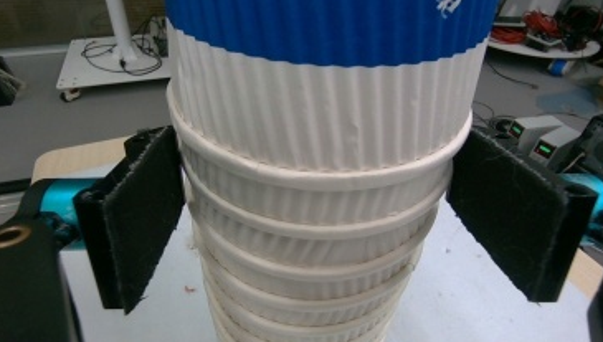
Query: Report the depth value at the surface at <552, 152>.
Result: 60.1 in.
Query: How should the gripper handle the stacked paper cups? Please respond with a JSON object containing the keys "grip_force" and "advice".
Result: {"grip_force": "gentle", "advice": "Close the jaws evenly on both sides and avoid squeezing hard, as the paper walls may crumple."}
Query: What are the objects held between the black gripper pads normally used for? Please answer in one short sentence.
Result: They are normally used for holding drinks.
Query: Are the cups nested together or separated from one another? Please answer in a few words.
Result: Nested together in a stack.
